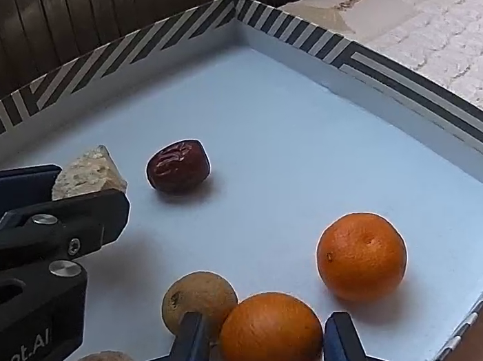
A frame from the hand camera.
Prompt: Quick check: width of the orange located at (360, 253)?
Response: 1.2 in

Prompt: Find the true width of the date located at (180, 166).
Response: 1.1 in

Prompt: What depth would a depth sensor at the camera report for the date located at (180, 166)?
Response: 7.0 in

